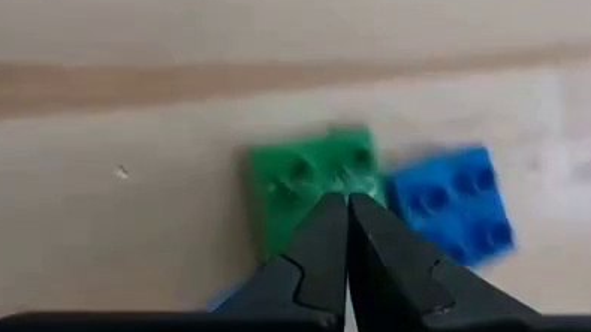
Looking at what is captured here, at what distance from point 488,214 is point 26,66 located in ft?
0.425

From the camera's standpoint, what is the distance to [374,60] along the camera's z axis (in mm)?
149

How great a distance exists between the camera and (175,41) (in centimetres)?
13.0

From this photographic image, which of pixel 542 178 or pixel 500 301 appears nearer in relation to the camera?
pixel 500 301

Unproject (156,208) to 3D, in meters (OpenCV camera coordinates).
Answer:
(-0.036, 0.011, 0.129)

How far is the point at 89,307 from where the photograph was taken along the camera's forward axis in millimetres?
124

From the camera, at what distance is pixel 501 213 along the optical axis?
0.141 metres

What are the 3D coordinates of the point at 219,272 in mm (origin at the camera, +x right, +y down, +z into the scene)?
(-21, 29, 134)

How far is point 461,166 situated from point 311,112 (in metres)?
0.046

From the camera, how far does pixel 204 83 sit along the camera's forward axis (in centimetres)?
13.2

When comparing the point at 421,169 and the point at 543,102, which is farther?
the point at 543,102

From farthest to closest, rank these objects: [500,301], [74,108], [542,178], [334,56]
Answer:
[542,178], [334,56], [74,108], [500,301]

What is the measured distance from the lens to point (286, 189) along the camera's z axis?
0.125 metres

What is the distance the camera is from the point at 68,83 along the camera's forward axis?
0.400 ft

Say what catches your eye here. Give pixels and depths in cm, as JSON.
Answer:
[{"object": "blue block", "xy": [455, 204], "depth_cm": 13.5}, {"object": "studded green block", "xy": [305, 183], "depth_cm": 12.6}]

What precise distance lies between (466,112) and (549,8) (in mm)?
56

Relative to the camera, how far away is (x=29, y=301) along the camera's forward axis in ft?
0.392

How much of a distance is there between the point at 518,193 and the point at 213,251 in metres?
0.105
